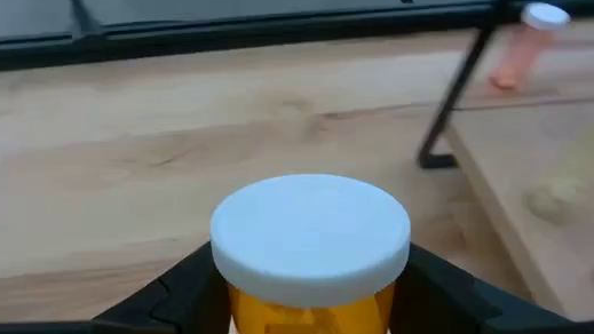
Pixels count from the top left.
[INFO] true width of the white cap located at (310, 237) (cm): 4
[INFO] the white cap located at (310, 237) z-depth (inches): 3
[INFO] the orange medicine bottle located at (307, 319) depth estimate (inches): 3
